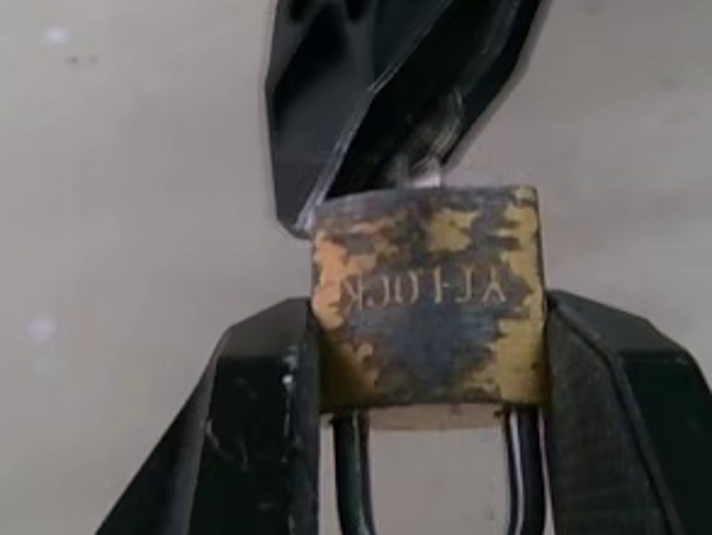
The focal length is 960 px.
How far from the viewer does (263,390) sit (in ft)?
0.256

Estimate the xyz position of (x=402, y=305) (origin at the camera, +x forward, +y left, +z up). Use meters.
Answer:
(0.099, -0.005, -0.004)

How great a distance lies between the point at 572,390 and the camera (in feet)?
0.287

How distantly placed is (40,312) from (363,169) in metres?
0.115

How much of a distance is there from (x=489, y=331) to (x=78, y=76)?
0.175 m

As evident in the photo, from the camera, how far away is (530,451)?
0.314ft

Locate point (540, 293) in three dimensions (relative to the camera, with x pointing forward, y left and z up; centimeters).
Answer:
(9.8, -1.9, -0.3)

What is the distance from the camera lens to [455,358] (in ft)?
0.317

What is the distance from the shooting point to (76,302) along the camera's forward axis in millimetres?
201

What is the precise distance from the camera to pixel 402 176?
4.39 inches

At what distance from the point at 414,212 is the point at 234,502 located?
0.042 m

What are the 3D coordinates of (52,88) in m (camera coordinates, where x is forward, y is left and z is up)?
(0.238, 0.076, 0.045)

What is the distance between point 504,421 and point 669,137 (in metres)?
0.130

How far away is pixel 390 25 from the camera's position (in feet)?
0.346

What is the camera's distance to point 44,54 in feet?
0.807

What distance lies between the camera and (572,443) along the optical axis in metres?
0.087
